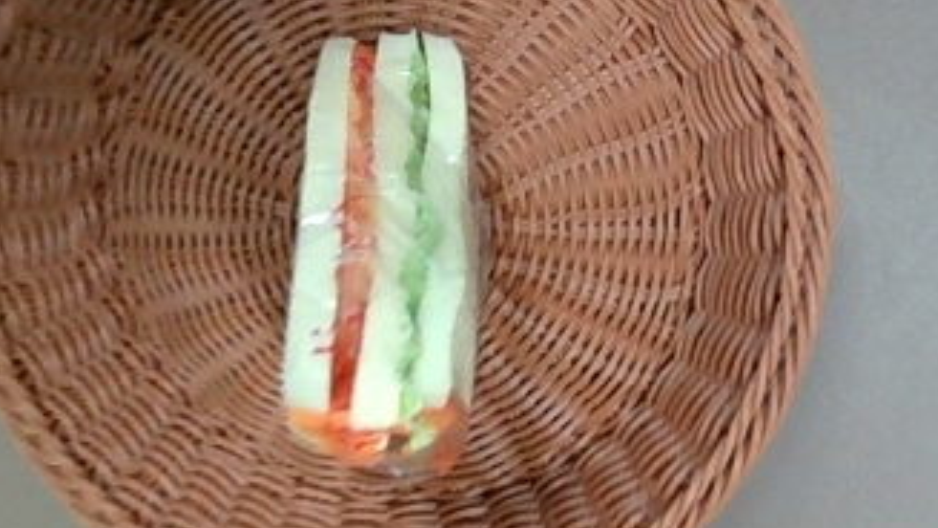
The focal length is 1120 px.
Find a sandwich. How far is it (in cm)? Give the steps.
Location: (380, 245)
Edge pixels: (296, 240), (476, 257)
Size in pixels = sqrt((476 - 296)**2 + (257 - 240)**2) = 181 px
True size ~ 5.0 cm
Distance = focal length * true size / size in pixels = 1120 * 5.0 / 181 = 30.9 cm
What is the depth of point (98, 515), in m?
0.39
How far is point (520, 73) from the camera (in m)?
0.39
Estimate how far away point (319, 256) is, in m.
0.30
